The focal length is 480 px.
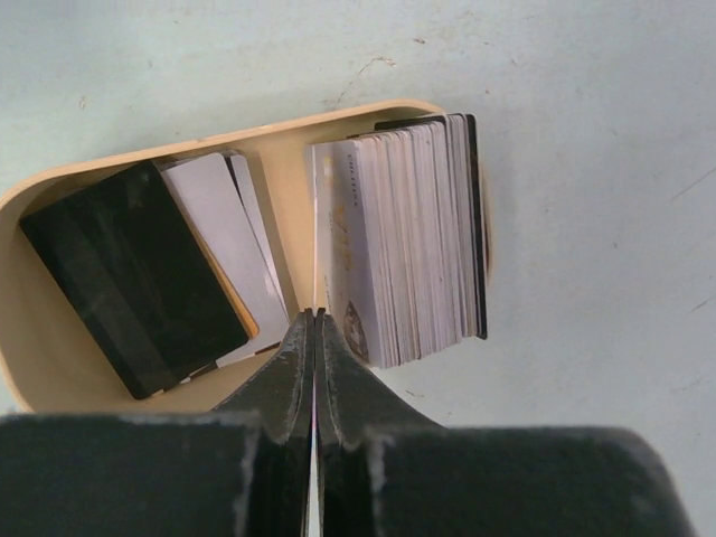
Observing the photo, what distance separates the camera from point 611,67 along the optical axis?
0.26 meters

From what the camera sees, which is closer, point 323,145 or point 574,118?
point 323,145

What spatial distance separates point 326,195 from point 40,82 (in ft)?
0.38

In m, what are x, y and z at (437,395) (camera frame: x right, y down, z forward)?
(0.043, 0.070, 0.268)

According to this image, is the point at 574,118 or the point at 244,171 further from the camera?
the point at 574,118

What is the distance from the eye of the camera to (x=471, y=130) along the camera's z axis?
0.575ft

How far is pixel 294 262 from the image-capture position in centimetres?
22.1

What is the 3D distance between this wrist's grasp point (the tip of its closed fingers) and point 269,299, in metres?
0.07

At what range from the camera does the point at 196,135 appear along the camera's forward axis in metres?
0.20

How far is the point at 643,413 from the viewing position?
1.073 ft

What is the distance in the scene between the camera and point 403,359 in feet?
0.61

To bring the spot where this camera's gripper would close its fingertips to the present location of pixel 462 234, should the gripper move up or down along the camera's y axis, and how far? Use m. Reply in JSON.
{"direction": "up", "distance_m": 0.030}

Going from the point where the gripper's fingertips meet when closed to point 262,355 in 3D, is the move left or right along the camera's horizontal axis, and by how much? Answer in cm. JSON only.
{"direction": "left", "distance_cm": 2.9}

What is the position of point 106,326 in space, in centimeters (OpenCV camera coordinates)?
(-9.9, 2.3, 18.3)

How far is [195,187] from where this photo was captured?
0.19m

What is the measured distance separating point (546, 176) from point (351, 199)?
138 millimetres

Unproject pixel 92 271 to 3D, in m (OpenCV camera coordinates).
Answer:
(-0.102, 0.001, 0.177)

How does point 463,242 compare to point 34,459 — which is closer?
point 34,459

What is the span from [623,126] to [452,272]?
160 mm

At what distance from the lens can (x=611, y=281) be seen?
29.3 cm

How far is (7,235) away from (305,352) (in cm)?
12.7

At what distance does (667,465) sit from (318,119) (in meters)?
0.34

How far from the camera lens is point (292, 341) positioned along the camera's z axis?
11.3 cm

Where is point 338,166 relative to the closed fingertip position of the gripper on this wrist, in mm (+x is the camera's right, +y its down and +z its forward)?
(6, -54, 25)

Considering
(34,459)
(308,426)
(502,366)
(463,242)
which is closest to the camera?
(34,459)

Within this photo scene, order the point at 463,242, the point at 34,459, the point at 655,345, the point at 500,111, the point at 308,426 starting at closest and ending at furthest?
the point at 34,459, the point at 308,426, the point at 463,242, the point at 500,111, the point at 655,345
